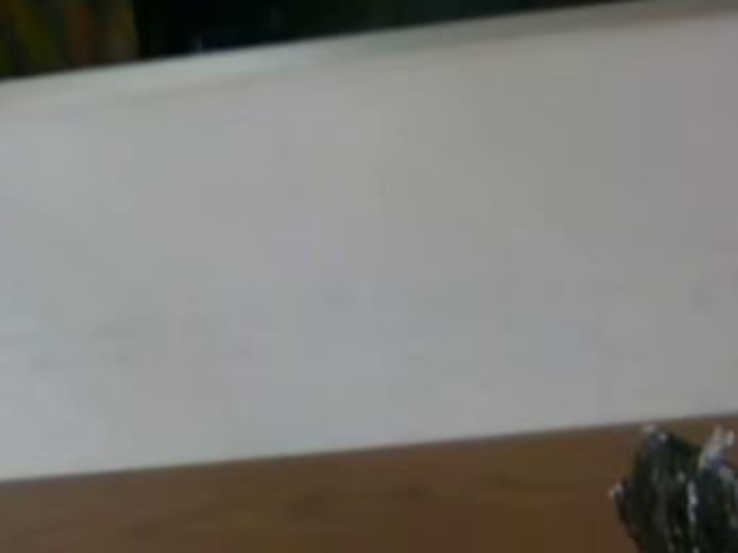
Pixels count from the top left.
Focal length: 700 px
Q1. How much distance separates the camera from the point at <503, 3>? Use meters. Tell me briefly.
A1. Seen from the camera, the point at <503, 3> lies at a depth of 0.648 meters.

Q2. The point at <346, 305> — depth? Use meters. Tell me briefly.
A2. The estimated depth of the point at <346, 305> from the camera is 0.635 meters.

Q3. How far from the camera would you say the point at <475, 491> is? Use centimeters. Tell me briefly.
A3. In this image, the depth of the point at <475, 491> is roughly 57.4 centimeters.

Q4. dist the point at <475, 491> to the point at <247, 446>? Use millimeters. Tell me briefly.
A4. The point at <475, 491> and the point at <247, 446> sit about 211 millimeters from each other.

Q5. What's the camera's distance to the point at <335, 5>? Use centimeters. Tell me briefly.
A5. The point at <335, 5> is at a depth of 63.7 centimeters.

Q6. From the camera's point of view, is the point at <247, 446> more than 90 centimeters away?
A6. no

